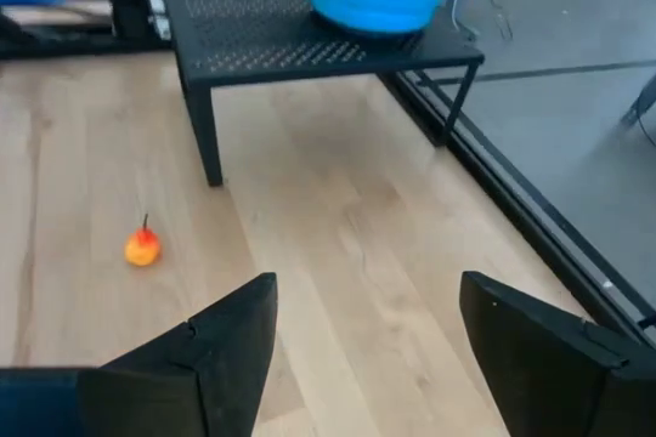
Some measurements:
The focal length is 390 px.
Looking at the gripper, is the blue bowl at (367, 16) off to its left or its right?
Right
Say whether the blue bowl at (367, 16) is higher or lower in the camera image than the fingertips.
Higher
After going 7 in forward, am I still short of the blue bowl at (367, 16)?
Yes
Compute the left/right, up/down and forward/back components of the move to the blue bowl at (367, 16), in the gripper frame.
1.1 in to the right / 4.3 in up / 13.6 in forward
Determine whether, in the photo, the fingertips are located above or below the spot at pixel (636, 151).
Below
